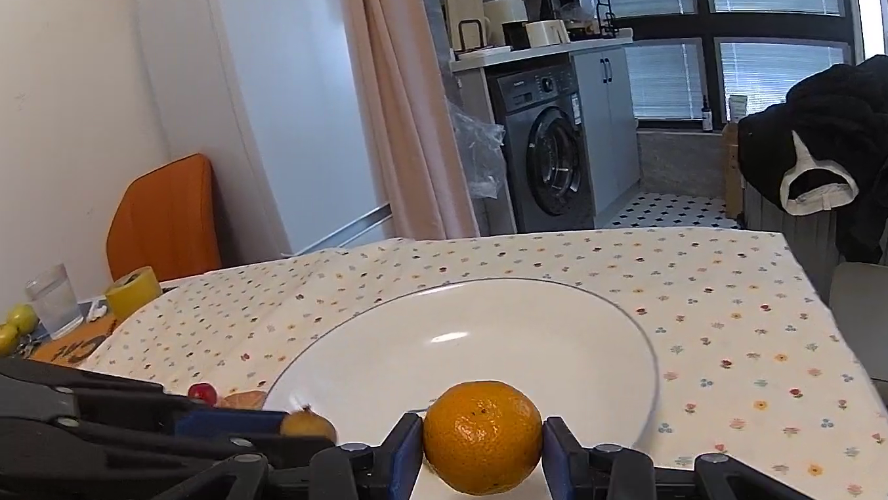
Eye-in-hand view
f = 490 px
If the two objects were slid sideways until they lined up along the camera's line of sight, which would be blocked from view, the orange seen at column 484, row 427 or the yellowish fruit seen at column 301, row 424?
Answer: the yellowish fruit
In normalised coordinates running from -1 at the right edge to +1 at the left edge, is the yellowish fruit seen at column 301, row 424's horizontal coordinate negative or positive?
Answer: positive
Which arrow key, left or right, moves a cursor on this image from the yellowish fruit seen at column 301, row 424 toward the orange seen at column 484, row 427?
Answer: right
